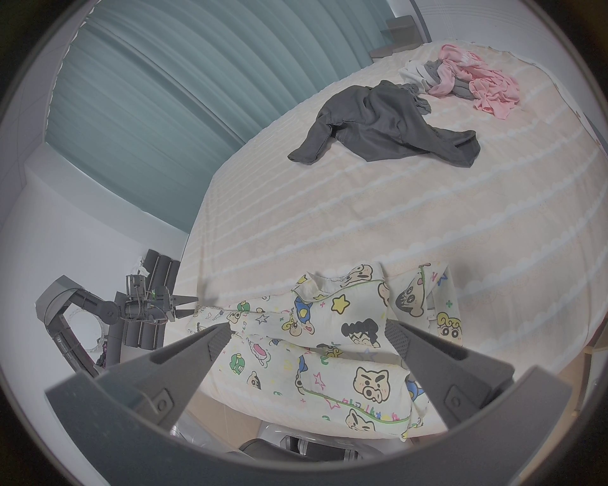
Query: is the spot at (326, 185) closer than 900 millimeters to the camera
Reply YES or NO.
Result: YES
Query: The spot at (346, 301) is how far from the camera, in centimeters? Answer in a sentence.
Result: From the viewpoint of this photo, the spot at (346, 301) is 19.3 centimeters away.
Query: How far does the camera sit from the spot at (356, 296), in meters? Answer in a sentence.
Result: The camera sees the spot at (356, 296) at a depth of 0.190 meters.
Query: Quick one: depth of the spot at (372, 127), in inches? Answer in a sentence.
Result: The spot at (372, 127) appears at a camera distance of 10.9 inches.
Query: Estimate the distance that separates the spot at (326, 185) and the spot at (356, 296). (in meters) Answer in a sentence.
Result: A string stretched from the spot at (326, 185) to the spot at (356, 296) would measure 0.276 meters.
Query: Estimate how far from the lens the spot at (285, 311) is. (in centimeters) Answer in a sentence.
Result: The spot at (285, 311) is at a depth of 28.2 centimeters.
